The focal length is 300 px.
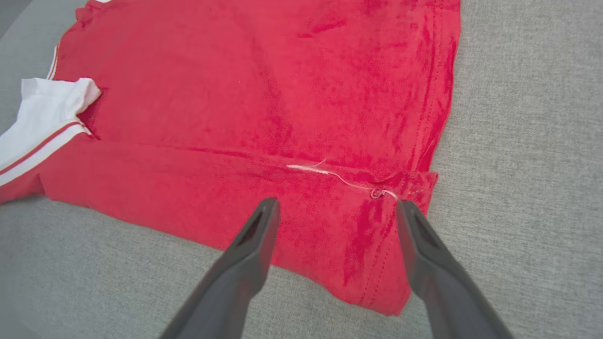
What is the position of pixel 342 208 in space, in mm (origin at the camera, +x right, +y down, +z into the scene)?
(24, 23, 169)

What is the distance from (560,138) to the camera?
15.1 centimetres

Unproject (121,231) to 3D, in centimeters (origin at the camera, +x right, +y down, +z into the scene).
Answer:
(-14.0, 4.9, 23.8)

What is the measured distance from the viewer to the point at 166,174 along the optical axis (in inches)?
9.11

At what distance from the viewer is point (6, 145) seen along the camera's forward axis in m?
0.315

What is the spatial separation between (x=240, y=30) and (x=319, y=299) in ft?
0.750

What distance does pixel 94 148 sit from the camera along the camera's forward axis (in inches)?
10.27

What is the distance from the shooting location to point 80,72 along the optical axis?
331mm

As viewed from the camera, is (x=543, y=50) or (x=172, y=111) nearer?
(x=543, y=50)

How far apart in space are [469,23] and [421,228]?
0.596ft

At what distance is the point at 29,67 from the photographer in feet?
1.283

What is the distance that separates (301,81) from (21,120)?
0.310 m

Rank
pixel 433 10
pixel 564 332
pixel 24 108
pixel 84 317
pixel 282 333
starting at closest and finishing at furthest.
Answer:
pixel 564 332 → pixel 282 333 → pixel 433 10 → pixel 84 317 → pixel 24 108

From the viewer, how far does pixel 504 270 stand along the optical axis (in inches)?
5.48

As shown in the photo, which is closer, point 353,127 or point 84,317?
point 353,127

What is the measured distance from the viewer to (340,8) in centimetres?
22.8

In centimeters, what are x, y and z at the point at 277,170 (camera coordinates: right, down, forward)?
(-1.5, 0.1, 19.2)

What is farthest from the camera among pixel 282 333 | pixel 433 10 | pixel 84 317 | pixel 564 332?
pixel 84 317

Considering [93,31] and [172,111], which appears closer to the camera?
[172,111]

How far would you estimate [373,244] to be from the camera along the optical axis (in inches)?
6.07

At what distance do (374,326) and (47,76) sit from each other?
0.444 metres

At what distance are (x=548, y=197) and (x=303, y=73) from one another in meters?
0.174

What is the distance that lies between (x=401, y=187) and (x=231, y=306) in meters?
0.120
